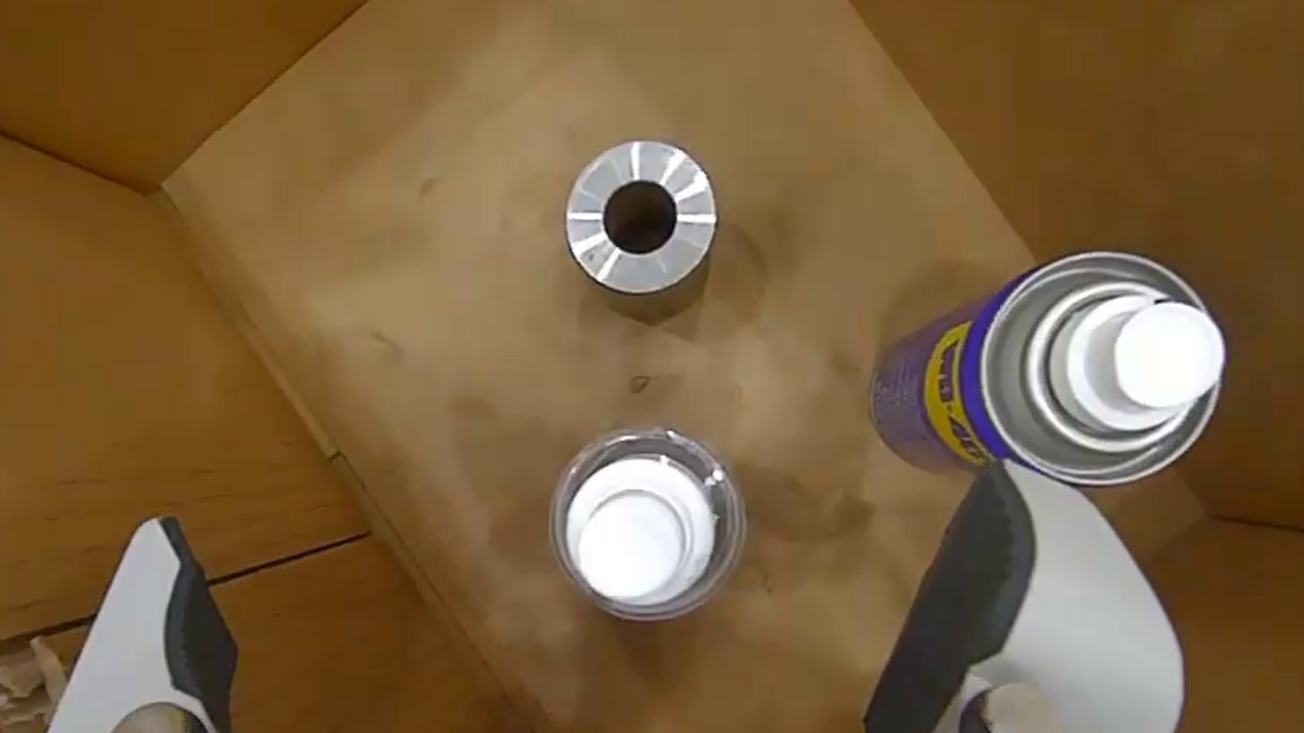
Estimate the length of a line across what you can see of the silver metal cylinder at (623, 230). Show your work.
True span ≈ 3.8 cm
Endpoints: (566, 230), (716, 230)
Apparent span = 716 - 566 = 150 px
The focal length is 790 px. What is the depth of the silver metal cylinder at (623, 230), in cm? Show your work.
Distance = focal length × true span / apparent span = 790 × 3.8 / 150 = 20.0 cm
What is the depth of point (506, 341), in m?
0.258
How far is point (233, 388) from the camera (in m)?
0.247
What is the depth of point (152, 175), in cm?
26.5
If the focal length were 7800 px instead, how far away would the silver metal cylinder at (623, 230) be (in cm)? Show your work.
Distance = focal length × true span / apparent span = 7800 × 3.8 / 150 = 197.6 cm
